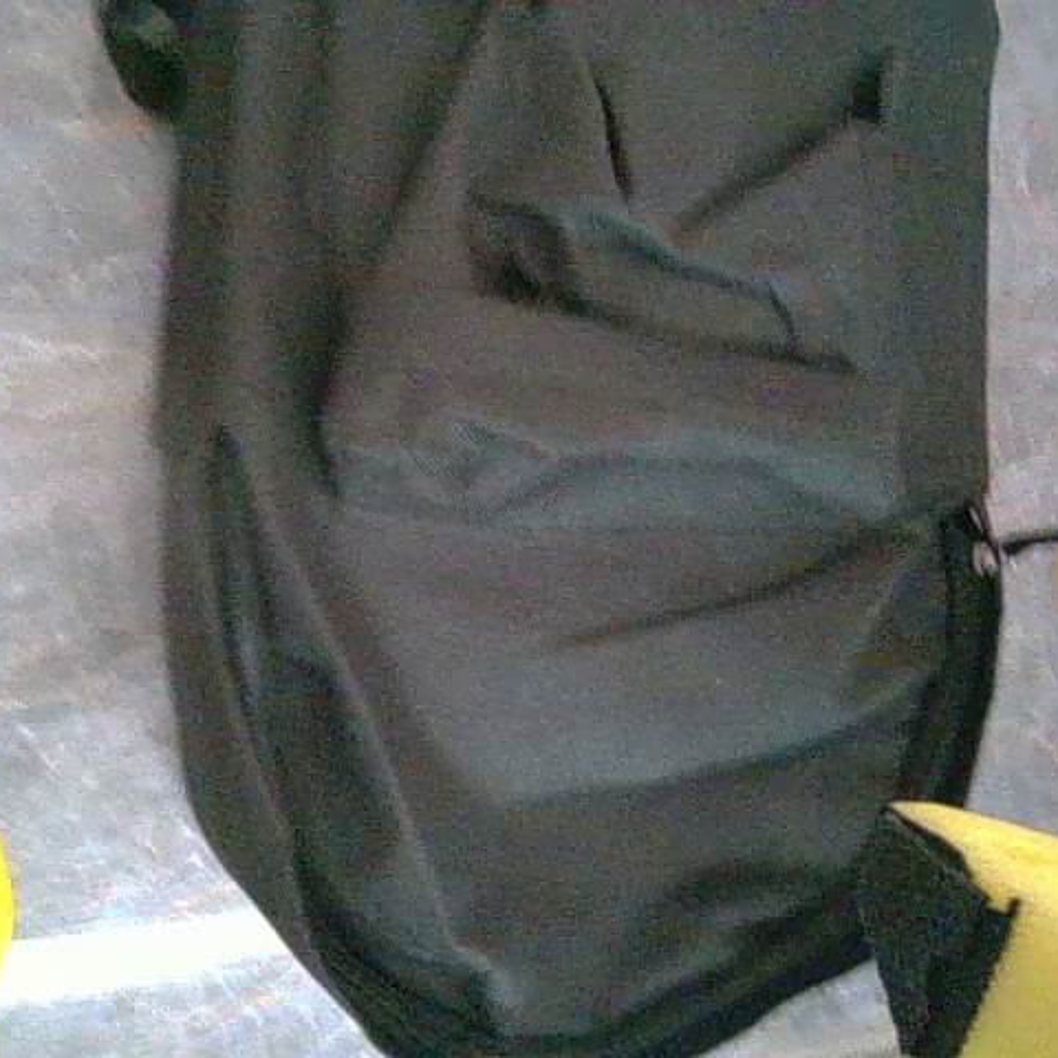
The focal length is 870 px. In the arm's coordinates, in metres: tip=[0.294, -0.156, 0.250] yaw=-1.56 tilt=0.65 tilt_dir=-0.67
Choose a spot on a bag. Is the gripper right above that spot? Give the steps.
Bag: pixel (611, 552)
Spot straight below the gripper: (154, 657)
Gap right in the image ~ 0.127 m
Gap up in the image ~ 0.035 m
Image right, in the arm's axes = (cos(yaw), sin(yaw)) = (cos(-1.56), sin(-1.56)) = (0.011, -1.000)
Image up, in the arm's axes = (-sin(yaw), cos(yaw)) = (1.000, 0.011)
Move = gap right * image right + gap up * image up = 0.127 * (0.011, -1.000) + 0.035 * (1.000, 0.011) = (0.036, -0.127) m
New position = tip + move = (0.294, -0.156) + (0.036, -0.127) = (0.330, -0.283) m
Length of the move = sqrt(0.036**2 + (-0.127)**2) = 0.132 m
Lined up (within 0.02 m)? 0.132 >= 0.02, so no
